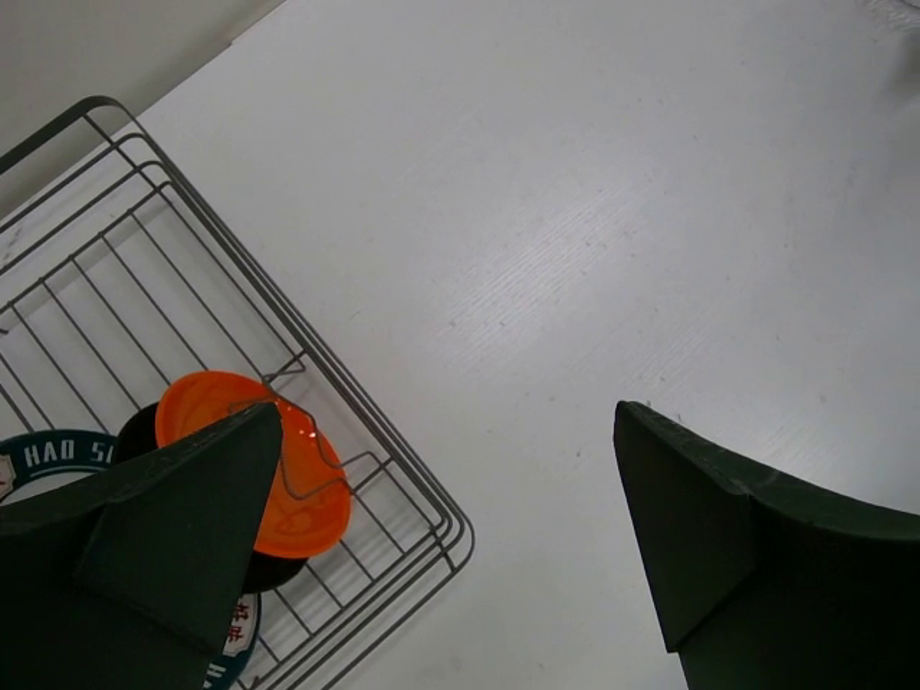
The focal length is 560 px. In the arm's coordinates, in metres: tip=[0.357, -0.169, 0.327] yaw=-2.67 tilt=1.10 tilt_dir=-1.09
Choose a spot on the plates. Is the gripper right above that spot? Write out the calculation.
Plates: at (312, 508)
Where the gripper would land: (467, 452)
Error right in the image ≈ -0.103 m
Error up in the image ≈ -0.039 m
Image right, in the arm's axes = (cos(yaw), sin(yaw)) = (cos(-2.67), sin(-2.67)) = (-0.891, -0.454)
Image up, in the arm's axes = (-sin(yaw), cos(yaw)) = (0.454, -0.891)
Move = error right * image right + error up * image up = -0.103 * (-0.891, -0.454) + (-0.039) * (0.454, -0.891) = (0.074, 0.082) m
Goal = tip + move = (0.357, -0.169) + (0.074, 0.082) = (0.431, -0.087) m
Distance to move = sqrt(0.074^2 + 0.082^2) = 0.110 m
Lined up (within 0.02 m)? 0.110 >= 0.02, so no
